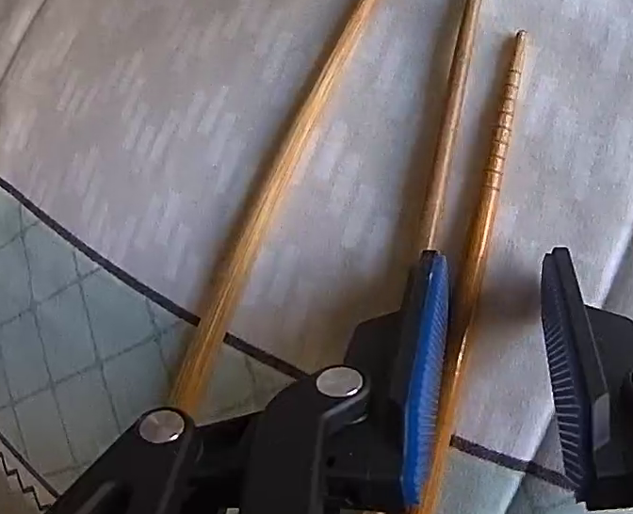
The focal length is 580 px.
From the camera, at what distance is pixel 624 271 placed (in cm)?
11.7

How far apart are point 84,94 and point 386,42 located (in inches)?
4.43

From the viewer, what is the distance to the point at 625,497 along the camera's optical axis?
0.07m

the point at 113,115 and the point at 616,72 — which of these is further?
the point at 113,115

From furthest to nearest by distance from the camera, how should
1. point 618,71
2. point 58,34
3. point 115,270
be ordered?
point 58,34, point 115,270, point 618,71

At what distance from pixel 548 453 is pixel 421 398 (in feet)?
0.18

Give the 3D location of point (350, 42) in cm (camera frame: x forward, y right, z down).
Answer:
(15.0, 0.8, -5.8)

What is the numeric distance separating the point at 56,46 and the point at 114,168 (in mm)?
68

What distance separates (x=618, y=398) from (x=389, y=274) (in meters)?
0.07

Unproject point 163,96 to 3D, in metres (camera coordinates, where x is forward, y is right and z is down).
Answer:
(0.176, -0.050, -0.048)

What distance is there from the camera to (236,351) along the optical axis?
0.503 feet

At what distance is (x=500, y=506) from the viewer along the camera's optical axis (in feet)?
0.40

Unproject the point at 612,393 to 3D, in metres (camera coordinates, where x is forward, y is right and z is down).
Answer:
(0.076, 0.042, 0.022)

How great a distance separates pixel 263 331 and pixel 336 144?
0.172 feet

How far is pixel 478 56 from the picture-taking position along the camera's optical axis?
138 mm

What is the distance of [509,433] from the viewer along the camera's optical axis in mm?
124

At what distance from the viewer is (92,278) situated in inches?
6.96

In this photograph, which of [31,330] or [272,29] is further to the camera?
[31,330]

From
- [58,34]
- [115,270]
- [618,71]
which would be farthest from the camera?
[58,34]

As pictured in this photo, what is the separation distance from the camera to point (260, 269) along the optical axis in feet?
0.50

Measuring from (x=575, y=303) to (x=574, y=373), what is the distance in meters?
0.02

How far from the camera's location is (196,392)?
6.11 inches
